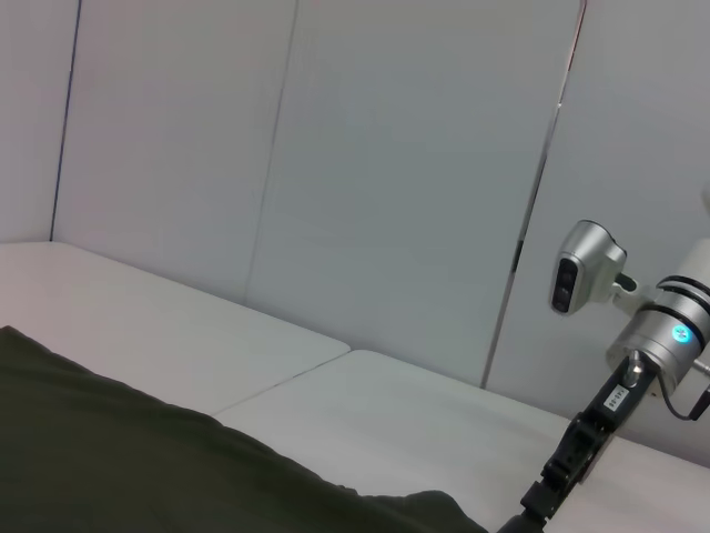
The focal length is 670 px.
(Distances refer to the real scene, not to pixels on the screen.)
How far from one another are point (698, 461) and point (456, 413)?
0.277 m

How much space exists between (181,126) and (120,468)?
602 millimetres

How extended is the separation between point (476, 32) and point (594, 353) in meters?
0.398

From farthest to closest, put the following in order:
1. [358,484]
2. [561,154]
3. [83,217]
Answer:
[83,217] → [561,154] → [358,484]

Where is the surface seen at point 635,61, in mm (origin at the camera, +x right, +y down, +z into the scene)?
(310, -225, 736)

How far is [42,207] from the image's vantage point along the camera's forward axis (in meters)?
1.048

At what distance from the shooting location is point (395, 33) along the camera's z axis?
83.4 centimetres

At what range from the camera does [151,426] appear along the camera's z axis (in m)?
0.545

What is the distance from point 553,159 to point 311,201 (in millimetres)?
314

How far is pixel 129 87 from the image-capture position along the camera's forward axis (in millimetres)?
994

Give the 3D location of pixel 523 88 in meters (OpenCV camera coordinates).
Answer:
(0.202, -0.209, 0.783)

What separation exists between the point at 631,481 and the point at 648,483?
1.8 centimetres

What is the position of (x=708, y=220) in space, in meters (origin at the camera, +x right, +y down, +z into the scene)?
(0.384, -0.053, 0.726)

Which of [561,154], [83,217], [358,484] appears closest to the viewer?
[358,484]

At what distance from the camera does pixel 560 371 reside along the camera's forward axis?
0.807 meters

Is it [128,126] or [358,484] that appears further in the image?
[128,126]

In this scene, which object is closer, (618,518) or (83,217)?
(618,518)

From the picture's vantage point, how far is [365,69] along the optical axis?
33.62 inches

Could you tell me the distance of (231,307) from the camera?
94.6 cm

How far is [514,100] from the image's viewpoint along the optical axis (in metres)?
0.789

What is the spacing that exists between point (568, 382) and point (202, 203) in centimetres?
55.0

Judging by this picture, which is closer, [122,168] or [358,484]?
[358,484]

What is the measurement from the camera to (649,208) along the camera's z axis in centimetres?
74.7
